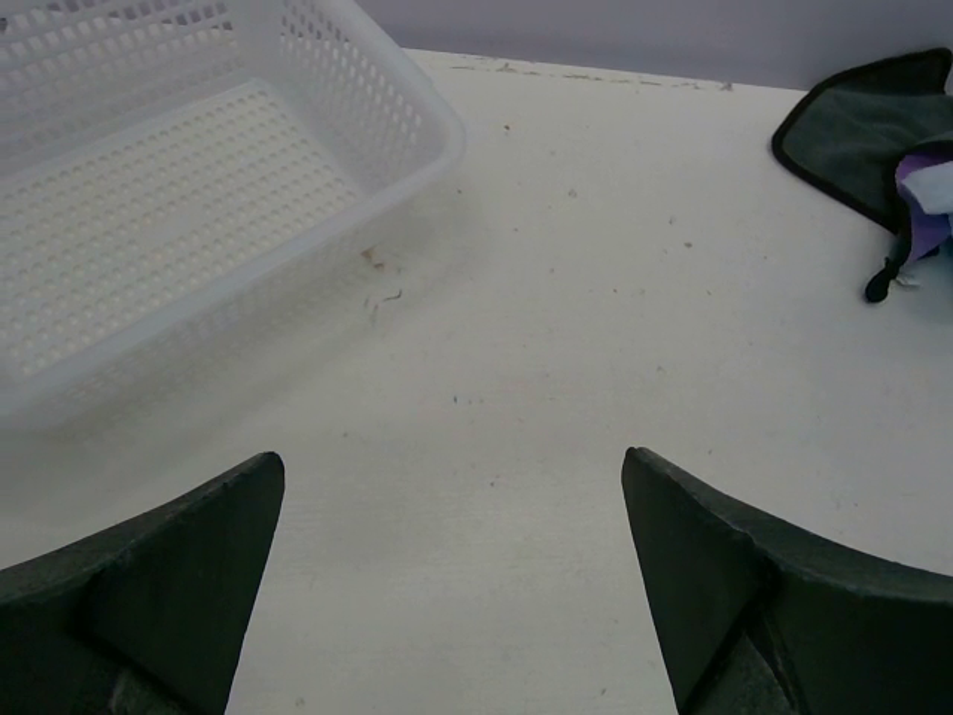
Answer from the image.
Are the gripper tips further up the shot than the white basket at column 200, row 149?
No.

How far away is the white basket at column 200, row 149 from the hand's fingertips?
Close to 41.4 centimeters.

